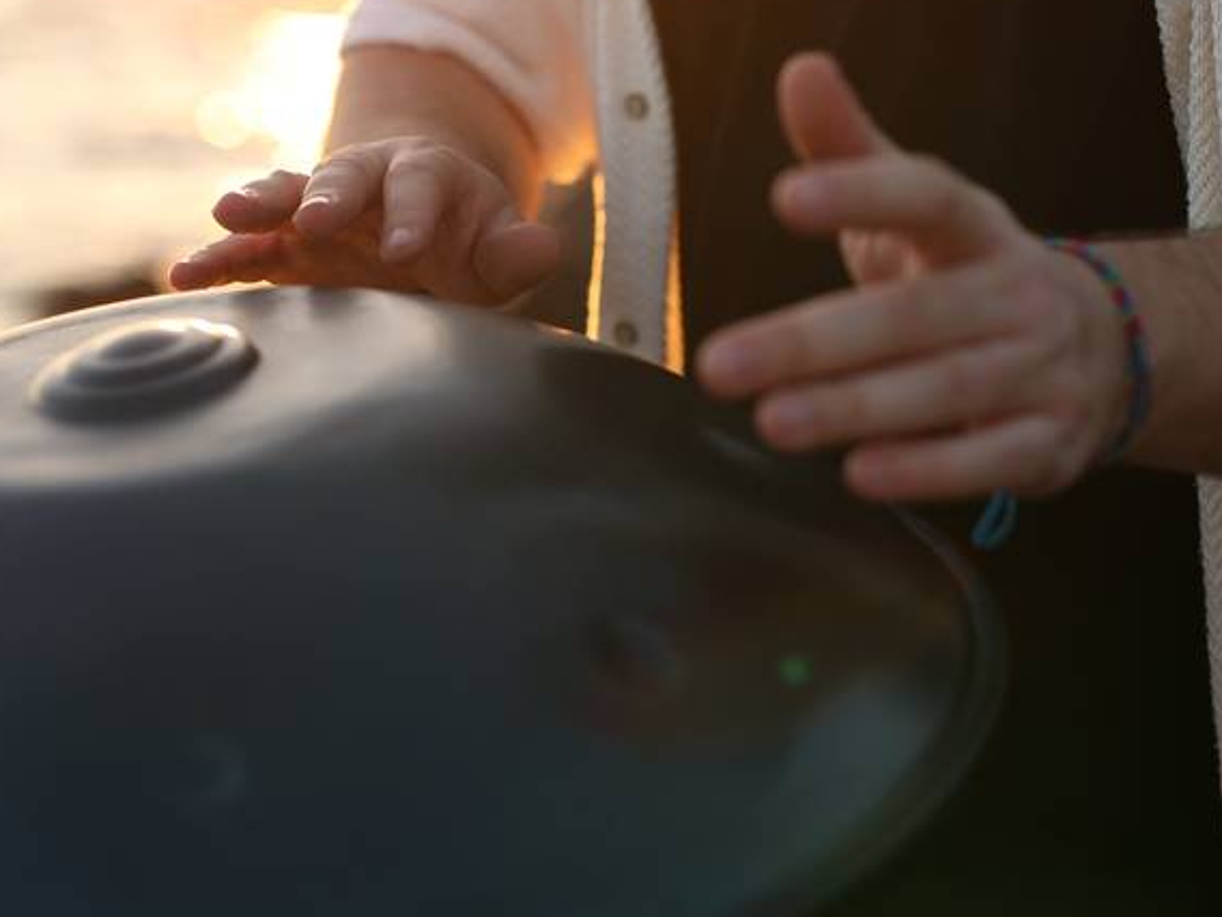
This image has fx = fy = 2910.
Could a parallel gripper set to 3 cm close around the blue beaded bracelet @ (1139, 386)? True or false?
False.
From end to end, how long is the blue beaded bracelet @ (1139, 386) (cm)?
8.5 cm.
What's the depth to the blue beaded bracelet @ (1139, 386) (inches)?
Maybe 32.7 in.
